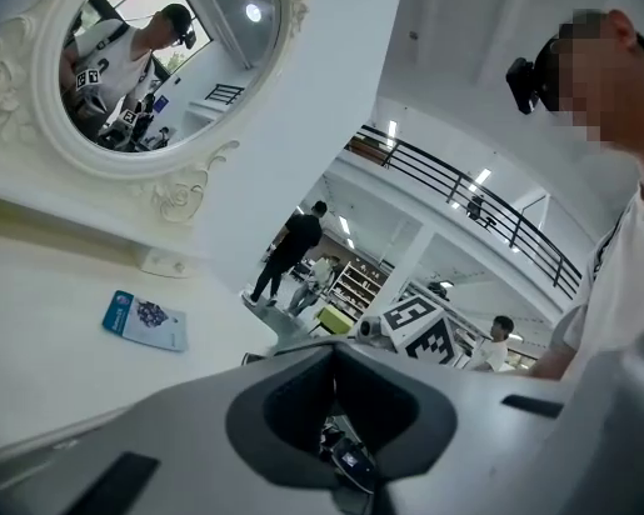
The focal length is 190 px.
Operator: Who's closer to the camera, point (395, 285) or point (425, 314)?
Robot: point (425, 314)
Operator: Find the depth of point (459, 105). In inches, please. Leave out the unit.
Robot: 103.3
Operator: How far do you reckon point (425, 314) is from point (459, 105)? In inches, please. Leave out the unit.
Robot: 188.8
